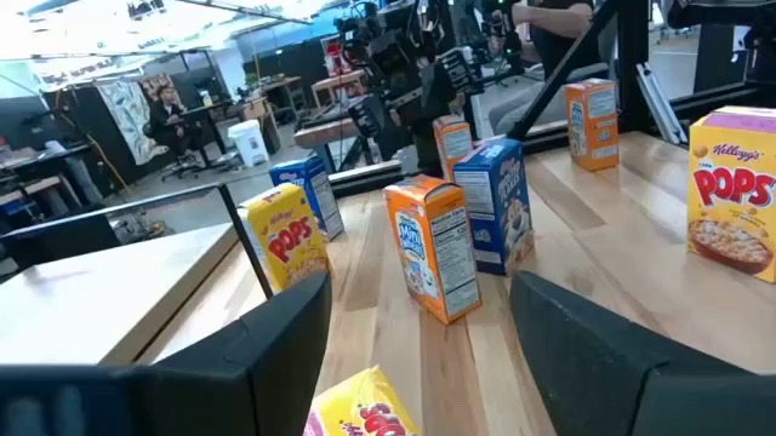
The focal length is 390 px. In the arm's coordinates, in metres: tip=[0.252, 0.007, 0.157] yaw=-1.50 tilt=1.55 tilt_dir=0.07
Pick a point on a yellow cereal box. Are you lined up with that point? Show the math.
Yellow cereal box: at (731, 211)
Where the gripper would land if it went straight down: below the picture
Offset right in the picture ≈ 0.243 m
Offset up in the picture ≈ 0.200 m
Picture right, in the arm's axes = (cos(yaw), sin(yaw)) = (cos(-1.50), sin(-1.50)) = (0.071, -0.997)
Picture up, in the arm's axes = (-sin(yaw), cos(yaw)) = (0.997, 0.071)
Move = offset right · picture right + offset up · picture up = 0.243 · (0.071, -0.997) + 0.200 · (0.997, 0.071) = (0.217, -0.228) m
Target = tip + move = (0.252, 0.007) + (0.217, -0.228) = (0.469, -0.221) m
Length of the move = √(0.217² + (-0.228)²) = 0.315 m
Lined up (within 0.02 m)? 0.315 ≥ 0.02, so no
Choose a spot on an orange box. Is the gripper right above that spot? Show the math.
Orange box: at (427, 200)
Where the gripper would land if it went straight down: below the picture
Offset right in the picture ≈ 0.008 m
Offset up in the picture ≈ 0.205 m
Picture right, in the arm's axes = (cos(yaw), sin(yaw)) = (cos(-1.50), sin(-1.50)) = (0.071, -0.997)
Picture up, in the arm's axes = (-sin(yaw), cos(yaw)) = (0.997, 0.071)
Move = offset right · picture right + offset up · picture up = 0.008 · (0.071, -0.997) + 0.205 · (0.997, 0.071) = (0.205, 0.007) m
Target = tip + move = (0.252, 0.007) + (0.205, 0.007) = (0.457, 0.014) m
Length of the move = √(0.205² + 0.007²) = 0.205 m
Lined up (within 0.02 m)? 0.205 ≥ 0.02, so no
